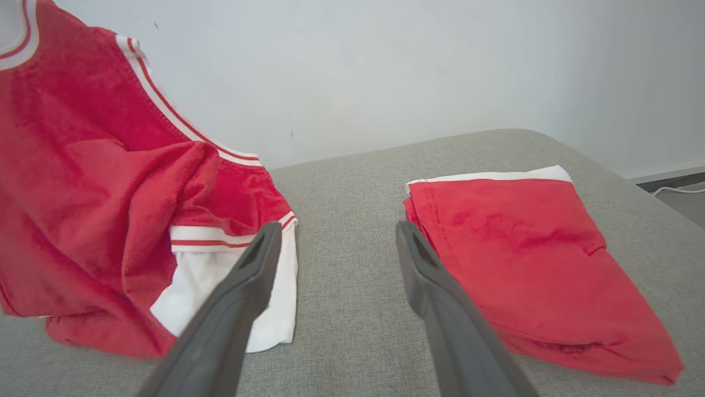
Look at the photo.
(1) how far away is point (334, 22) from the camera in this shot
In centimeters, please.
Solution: About 50.9 centimeters.
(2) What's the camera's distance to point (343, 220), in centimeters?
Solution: Somewhere near 31.0 centimeters.
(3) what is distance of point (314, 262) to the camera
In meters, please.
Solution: Approximately 0.265 meters.
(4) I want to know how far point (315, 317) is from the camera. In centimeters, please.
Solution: 22.4 centimeters.
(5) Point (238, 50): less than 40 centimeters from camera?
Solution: No
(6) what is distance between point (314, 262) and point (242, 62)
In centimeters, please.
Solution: Just about 44.4 centimeters.
